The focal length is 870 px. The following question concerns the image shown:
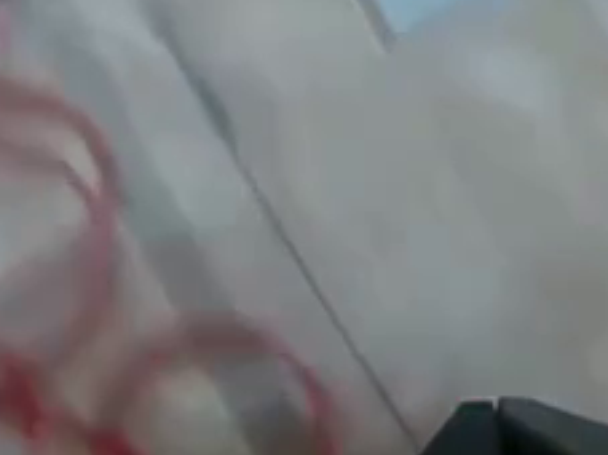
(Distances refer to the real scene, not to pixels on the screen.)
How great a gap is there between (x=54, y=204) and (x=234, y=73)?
0.104 ft

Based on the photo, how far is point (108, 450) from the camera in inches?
4.67

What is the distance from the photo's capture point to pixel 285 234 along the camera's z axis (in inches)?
4.97

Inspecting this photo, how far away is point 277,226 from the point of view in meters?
0.126

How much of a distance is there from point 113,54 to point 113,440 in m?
0.055

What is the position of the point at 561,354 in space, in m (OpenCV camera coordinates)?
(0.038, 0.018, 0.122)

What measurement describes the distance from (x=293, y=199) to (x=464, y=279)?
2.7cm

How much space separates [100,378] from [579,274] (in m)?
0.070

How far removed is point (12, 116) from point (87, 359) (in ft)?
0.120

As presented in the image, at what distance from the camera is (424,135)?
130 millimetres

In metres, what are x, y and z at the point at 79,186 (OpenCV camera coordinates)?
(-0.031, -0.006, 0.128)

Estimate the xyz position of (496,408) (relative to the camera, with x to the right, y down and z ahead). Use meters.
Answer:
(0.023, 0.021, 0.098)

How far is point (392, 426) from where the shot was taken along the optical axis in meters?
0.120

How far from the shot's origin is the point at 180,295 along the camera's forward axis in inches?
4.88

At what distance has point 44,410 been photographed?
0.120 metres

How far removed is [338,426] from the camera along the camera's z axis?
4.70 inches

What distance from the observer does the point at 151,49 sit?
133mm
